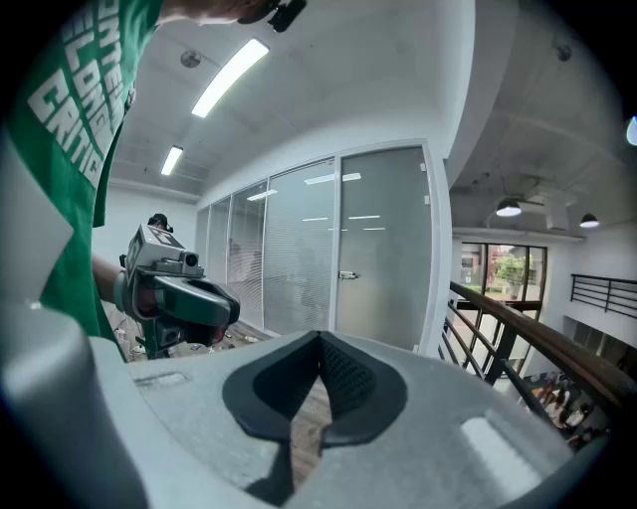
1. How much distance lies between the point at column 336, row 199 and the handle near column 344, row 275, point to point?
0.81 meters or so.
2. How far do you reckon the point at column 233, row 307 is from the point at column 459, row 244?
Around 4.98 meters.
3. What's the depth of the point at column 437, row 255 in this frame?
Looks like 1.06 meters.
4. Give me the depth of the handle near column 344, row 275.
Estimated at 1.50 meters.
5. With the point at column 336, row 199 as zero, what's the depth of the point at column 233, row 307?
My estimate is -1.40 meters.
